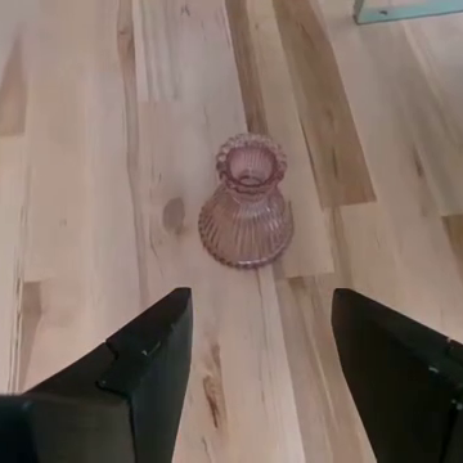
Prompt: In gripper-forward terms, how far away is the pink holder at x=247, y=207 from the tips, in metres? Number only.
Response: 0.154

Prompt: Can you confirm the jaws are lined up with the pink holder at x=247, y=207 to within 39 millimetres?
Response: yes

